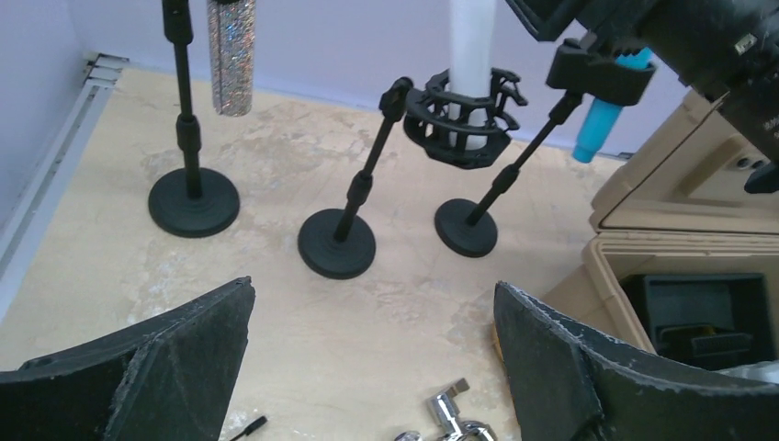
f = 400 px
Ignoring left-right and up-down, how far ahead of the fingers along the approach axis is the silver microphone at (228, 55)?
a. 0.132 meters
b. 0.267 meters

b

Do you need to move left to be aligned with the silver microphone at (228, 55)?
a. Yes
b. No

a

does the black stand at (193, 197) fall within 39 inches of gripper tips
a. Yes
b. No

a

